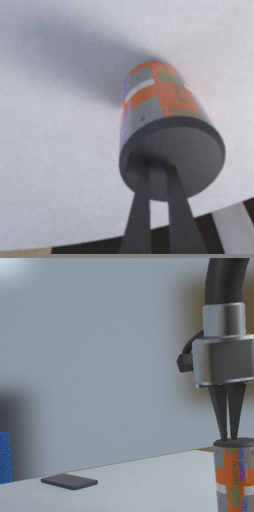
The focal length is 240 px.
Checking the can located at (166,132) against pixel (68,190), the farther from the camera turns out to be pixel (68,190).
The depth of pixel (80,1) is 199mm.
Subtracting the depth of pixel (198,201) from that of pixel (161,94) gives -177mm.
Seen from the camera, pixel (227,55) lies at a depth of 224mm.
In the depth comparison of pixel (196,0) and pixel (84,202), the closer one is pixel (196,0).
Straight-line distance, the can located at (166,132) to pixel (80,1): 152mm.
